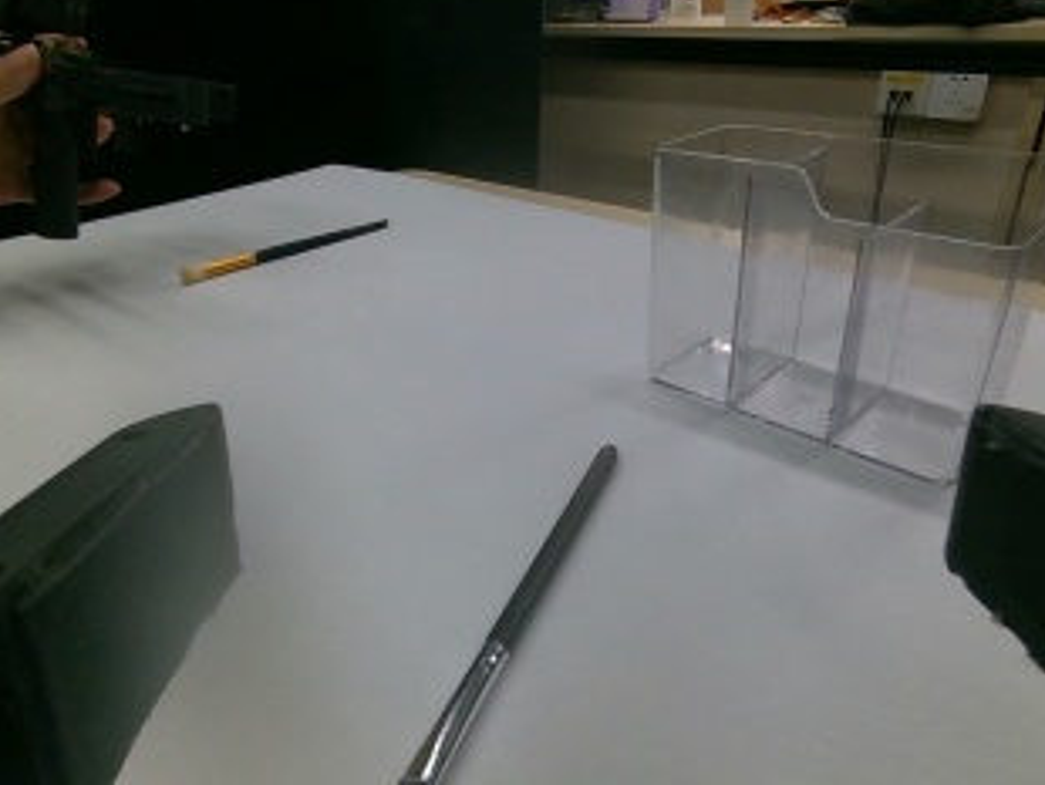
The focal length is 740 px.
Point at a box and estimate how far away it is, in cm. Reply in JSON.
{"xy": [851, 247], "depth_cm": 23.6}
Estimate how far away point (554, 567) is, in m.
0.221
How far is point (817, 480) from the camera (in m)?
0.254
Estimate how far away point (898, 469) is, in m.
0.255
